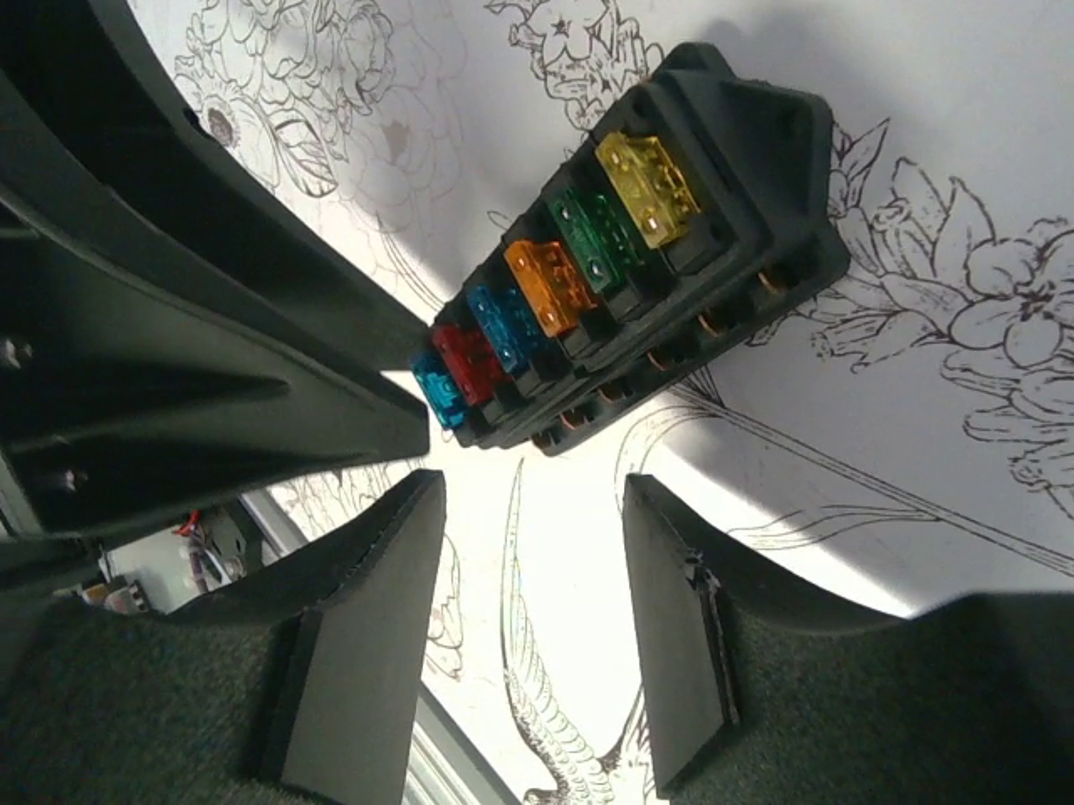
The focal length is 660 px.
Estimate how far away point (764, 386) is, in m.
0.139
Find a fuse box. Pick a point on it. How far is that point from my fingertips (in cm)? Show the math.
Where the fingertips would meet: at (517, 486), depth ≈ 14.9 cm
Fuse box: at (672, 218), depth ≈ 10.3 cm
Forward = object depth - fingertip depth = 10.3 - 14.9 = -4.6 cm
Right of the fingertips ≈ 2.6 cm
Down from the fingertips ≈ -4.7 cm
Straight-line distance = √(forward² + right² + down²) = √((-4.6)² + 2.6² + (-4.7)²) = 7.1 cm
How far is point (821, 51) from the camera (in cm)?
11.2
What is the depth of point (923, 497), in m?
0.122
